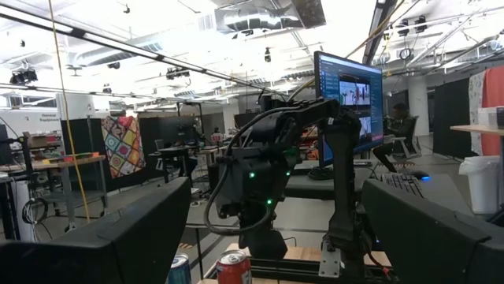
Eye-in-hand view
- left/right shift for the blue can: 14.8 cm left
- the blue can observed depth: 45.2 cm
- vertical fingertip jog to the blue can in wrist frame: 31.3 cm down
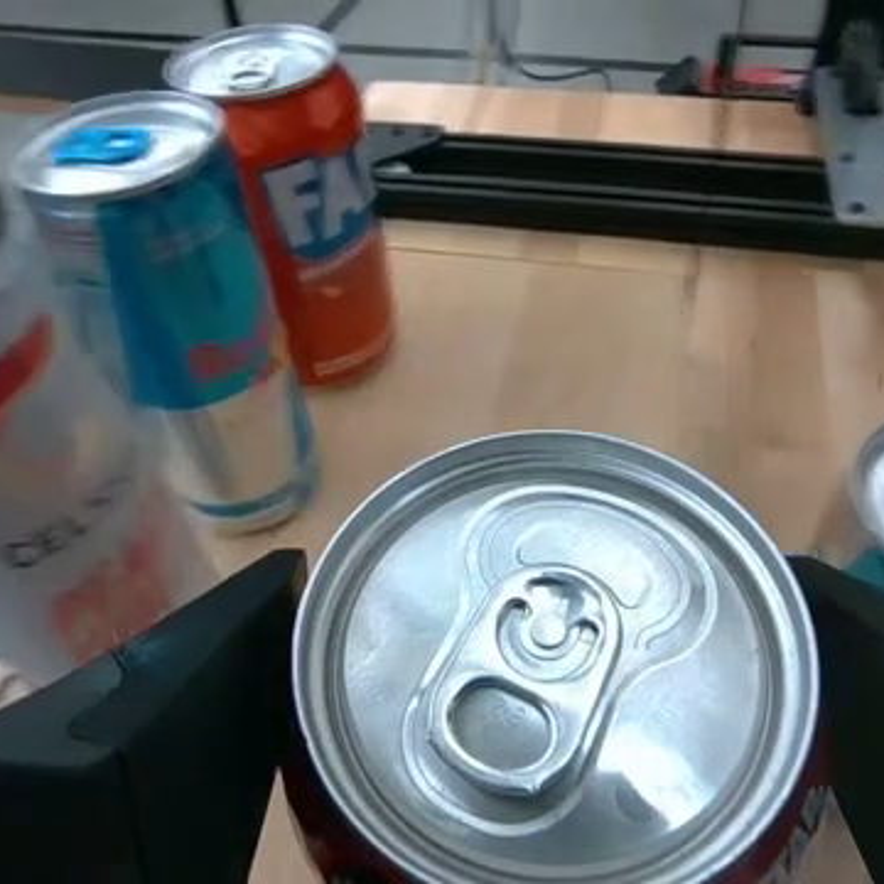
- left/right shift for the blue-and-silver can at (124, 170): 9.3 cm left
- the blue-and-silver can at (124, 170) observed depth: 18.9 cm
- vertical fingertip jog to the blue-and-silver can at (124, 170) in wrist frame: 5.3 cm up
